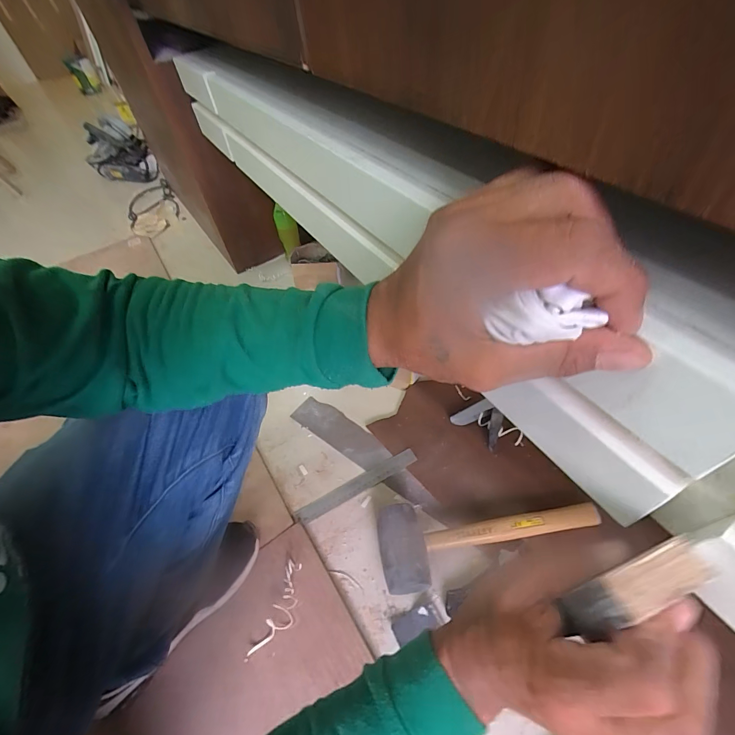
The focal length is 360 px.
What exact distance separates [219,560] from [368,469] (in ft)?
0.908

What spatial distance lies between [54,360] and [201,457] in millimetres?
149

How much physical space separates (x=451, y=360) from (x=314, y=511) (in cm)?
53.1

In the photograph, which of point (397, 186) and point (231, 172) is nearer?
point (397, 186)

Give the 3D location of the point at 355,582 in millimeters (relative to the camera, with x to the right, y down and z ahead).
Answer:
(-19, 330, 562)

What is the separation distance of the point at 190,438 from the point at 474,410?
0.519m

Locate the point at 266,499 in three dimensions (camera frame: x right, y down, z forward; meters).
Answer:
(-0.179, 0.233, 0.645)

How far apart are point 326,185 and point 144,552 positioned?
0.401 meters

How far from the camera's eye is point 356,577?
565mm

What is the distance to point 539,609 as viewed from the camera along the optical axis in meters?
0.221

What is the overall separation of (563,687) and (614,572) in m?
0.062

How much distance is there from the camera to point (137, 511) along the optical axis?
32.6 centimetres

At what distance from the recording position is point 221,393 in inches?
11.73

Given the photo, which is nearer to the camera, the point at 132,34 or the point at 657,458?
the point at 657,458

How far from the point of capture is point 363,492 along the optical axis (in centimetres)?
64.9

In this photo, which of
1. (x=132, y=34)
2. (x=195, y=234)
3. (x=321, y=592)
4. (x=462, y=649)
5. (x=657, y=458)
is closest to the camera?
(x=657, y=458)

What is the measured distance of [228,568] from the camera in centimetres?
54.8

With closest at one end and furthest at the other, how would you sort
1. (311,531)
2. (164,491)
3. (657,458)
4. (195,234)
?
1. (657,458)
2. (164,491)
3. (311,531)
4. (195,234)

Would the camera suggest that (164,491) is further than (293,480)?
No

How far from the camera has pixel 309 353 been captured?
0.239 meters

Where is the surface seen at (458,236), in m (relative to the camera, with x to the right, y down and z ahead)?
(0.041, -0.059, 0.165)

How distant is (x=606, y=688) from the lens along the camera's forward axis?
168mm

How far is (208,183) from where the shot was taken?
91.8 cm
